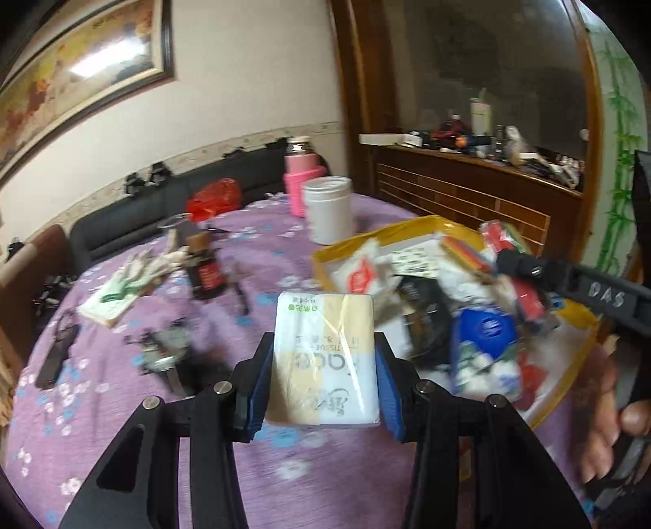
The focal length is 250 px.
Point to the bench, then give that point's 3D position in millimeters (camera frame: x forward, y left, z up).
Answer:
(183, 182), at (1260, 847, 551)

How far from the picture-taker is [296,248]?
1.458 ft

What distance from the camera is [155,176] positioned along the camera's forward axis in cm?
120.0

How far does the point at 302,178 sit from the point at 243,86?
1.39m

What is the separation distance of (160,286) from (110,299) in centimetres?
12.9

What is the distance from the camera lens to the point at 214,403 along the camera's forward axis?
0.219 feet

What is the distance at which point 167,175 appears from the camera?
129.7 centimetres

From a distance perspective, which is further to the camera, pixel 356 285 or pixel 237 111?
pixel 237 111

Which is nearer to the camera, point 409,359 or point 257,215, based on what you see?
point 409,359

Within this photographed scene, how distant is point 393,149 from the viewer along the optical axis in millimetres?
1120

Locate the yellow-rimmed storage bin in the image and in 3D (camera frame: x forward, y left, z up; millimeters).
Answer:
(322, 260), at (345, 3, 18)

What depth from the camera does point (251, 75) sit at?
1250 millimetres

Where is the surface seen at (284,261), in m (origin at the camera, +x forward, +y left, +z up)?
(0.409, 0.065, 0.021)

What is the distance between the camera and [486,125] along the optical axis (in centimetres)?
75.4

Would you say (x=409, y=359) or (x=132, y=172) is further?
(x=132, y=172)

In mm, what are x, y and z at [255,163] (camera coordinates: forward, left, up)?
(1413, 431, 688)

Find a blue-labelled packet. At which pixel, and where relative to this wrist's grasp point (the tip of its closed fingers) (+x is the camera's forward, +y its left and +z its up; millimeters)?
[484,329], offset (29, -123, -8)

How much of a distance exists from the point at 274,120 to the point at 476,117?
129.3 cm

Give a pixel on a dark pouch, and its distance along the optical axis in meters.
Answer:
[423,305], 0.233 meters

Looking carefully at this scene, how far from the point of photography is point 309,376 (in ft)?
0.32

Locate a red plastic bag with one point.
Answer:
(214,197)

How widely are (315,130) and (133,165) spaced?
1322 millimetres

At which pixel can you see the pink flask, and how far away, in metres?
[301,175], 0.509 metres
